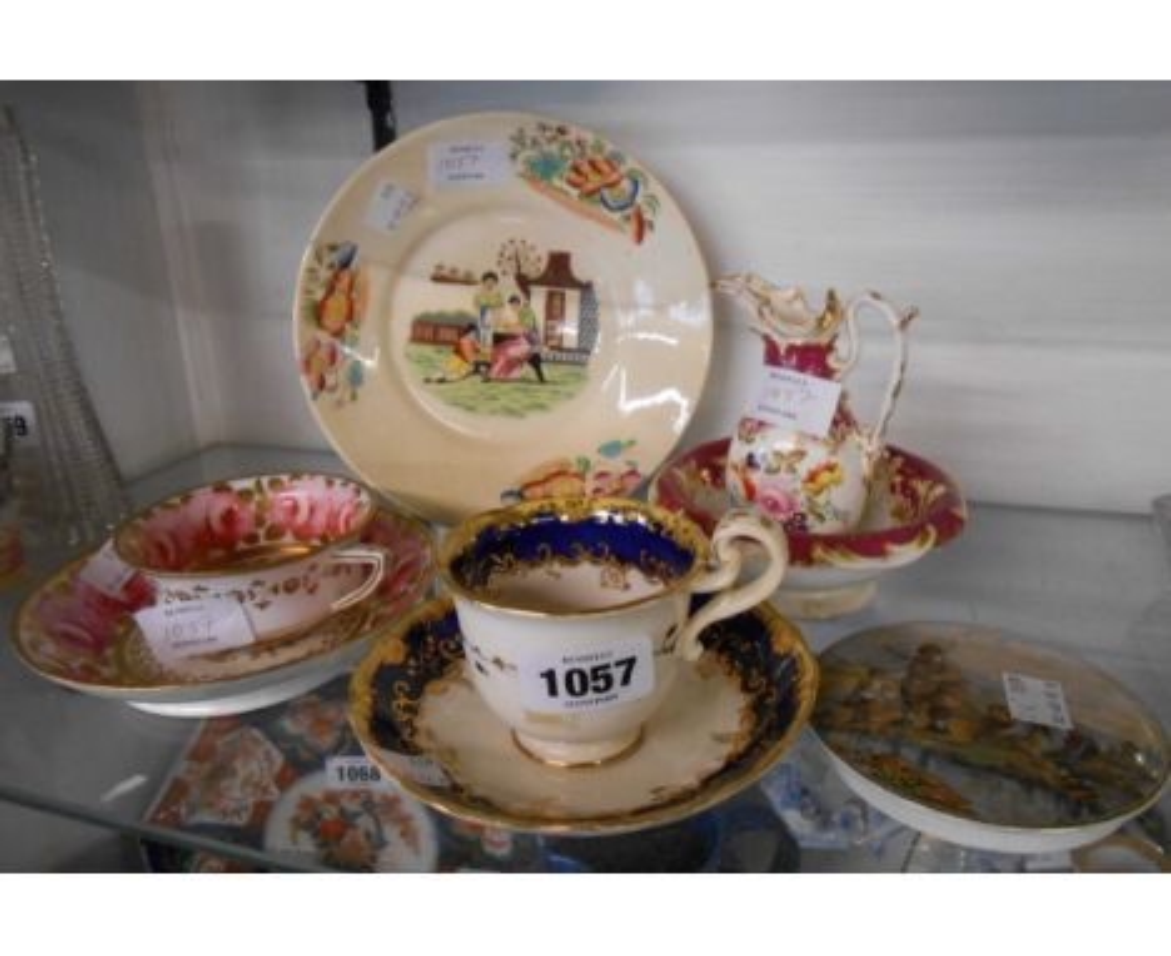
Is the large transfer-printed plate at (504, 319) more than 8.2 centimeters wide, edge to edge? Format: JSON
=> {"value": true}
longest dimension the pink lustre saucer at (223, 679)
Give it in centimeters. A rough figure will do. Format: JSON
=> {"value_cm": 15}
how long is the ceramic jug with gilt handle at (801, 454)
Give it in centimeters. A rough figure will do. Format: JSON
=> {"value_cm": 9}
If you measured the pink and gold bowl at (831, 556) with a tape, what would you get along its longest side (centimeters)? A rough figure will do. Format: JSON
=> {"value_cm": 12}
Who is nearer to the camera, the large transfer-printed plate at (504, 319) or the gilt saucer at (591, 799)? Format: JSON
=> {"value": "gilt saucer"}
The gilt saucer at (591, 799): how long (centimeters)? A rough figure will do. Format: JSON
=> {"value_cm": 14}
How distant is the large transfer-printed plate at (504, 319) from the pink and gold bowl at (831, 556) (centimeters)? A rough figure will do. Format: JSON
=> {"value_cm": 19}
